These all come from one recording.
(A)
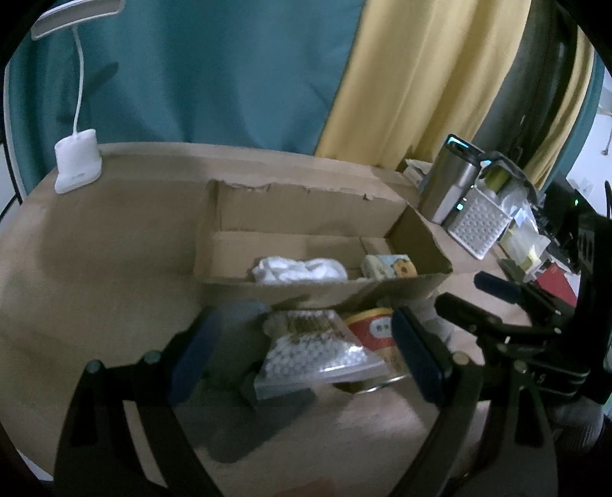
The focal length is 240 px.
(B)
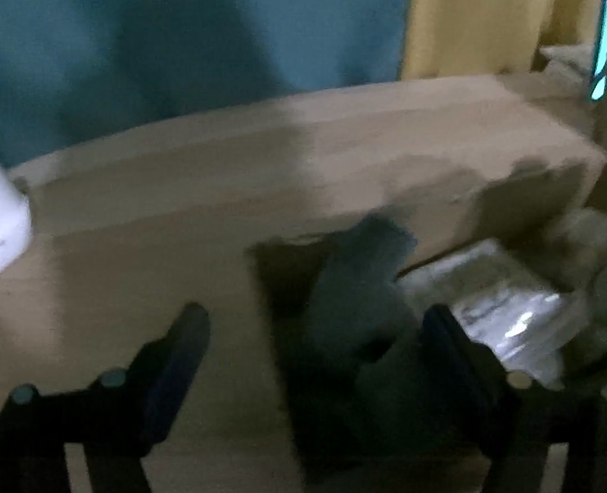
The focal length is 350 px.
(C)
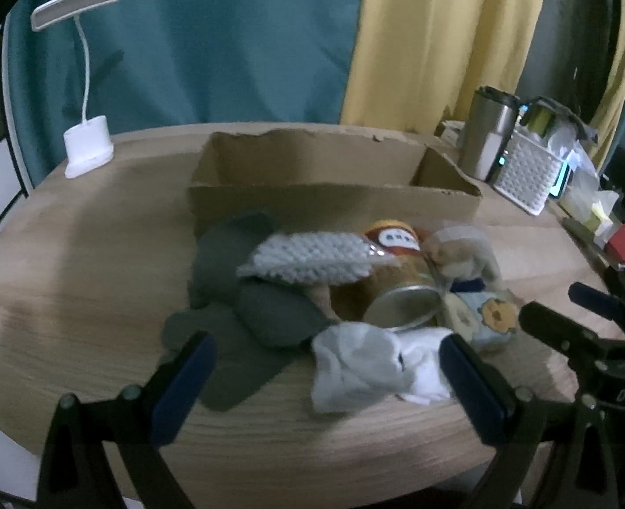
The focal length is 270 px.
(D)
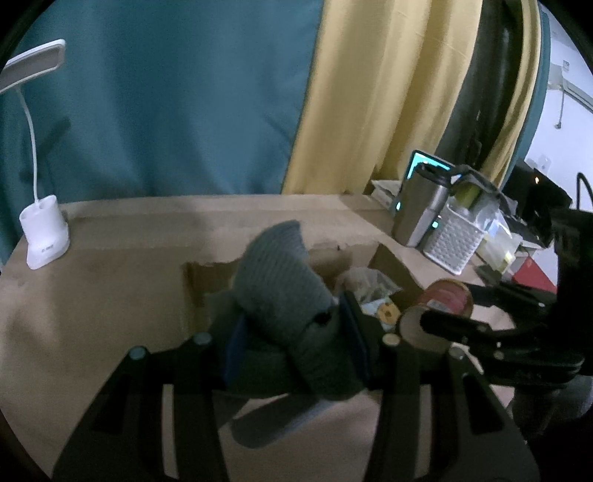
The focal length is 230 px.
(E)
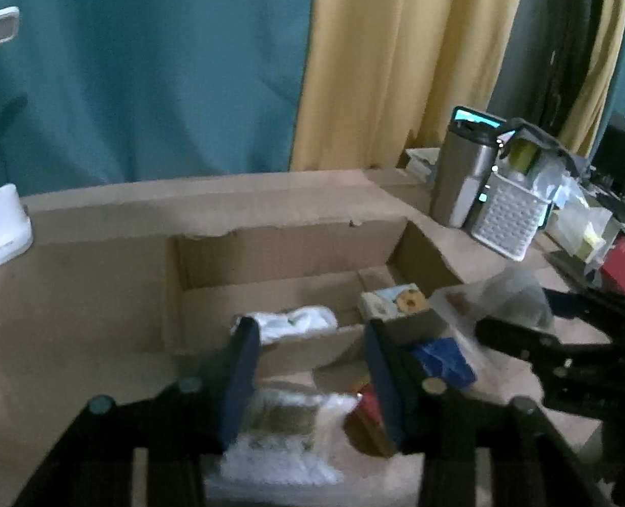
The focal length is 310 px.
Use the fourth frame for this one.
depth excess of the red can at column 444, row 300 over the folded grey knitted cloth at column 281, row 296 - 0.050 m.
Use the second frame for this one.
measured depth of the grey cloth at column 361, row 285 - 0.144 m.
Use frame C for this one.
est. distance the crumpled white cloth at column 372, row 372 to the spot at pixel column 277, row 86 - 0.516 m.
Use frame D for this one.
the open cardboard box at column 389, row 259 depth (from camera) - 0.292 m.
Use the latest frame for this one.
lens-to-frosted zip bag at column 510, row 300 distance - 0.171 m.
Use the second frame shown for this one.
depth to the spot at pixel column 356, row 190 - 0.275 m.
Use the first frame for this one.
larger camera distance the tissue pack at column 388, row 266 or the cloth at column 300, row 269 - The tissue pack.
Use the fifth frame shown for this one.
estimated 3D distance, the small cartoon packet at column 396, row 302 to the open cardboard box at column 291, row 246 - 0.116 m.
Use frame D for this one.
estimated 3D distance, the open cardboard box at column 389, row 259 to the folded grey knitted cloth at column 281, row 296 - 0.233 m.
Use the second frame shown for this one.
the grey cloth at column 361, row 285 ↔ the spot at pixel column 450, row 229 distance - 0.070 m.
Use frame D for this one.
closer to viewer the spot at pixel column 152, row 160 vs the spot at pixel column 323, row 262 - The spot at pixel column 323, row 262.
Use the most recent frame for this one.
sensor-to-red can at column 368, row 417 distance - 0.200 m.
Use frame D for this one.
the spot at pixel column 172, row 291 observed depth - 0.251 m.
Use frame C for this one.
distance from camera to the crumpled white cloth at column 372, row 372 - 0.131 m.
